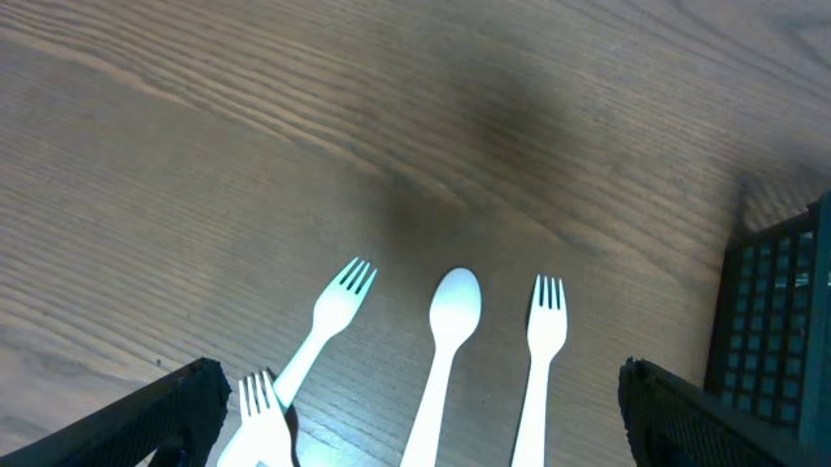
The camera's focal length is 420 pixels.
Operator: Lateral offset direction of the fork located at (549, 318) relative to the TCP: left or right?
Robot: Right.
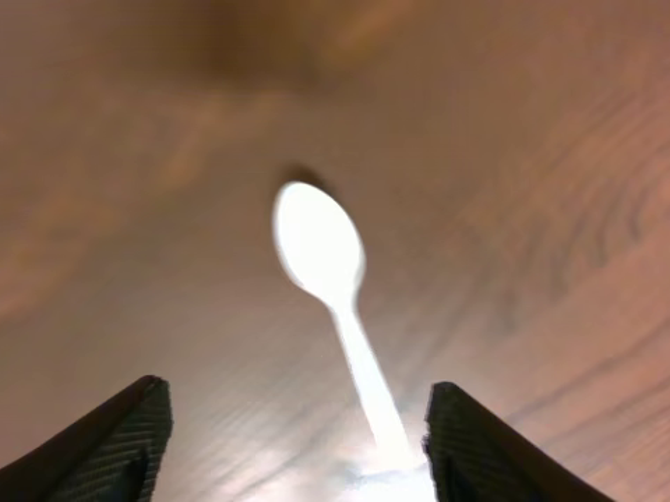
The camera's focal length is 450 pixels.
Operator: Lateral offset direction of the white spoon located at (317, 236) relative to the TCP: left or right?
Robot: Right.
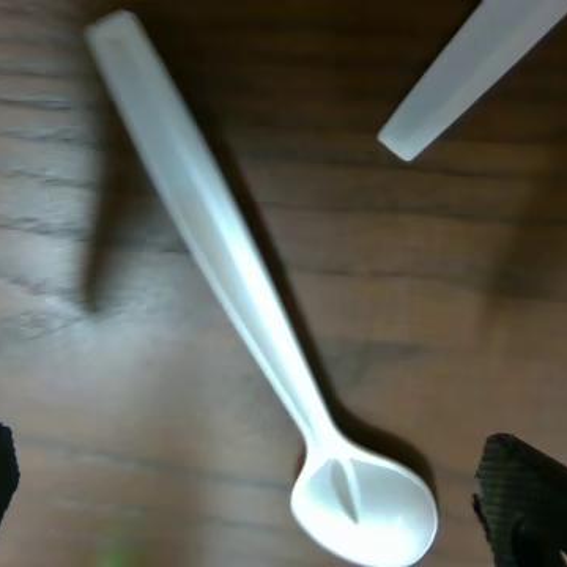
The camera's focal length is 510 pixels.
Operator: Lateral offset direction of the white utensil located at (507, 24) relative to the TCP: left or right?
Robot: Right.
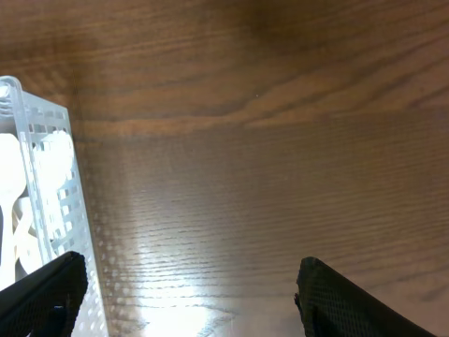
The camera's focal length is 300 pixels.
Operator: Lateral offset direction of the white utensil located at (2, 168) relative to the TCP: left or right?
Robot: Left.
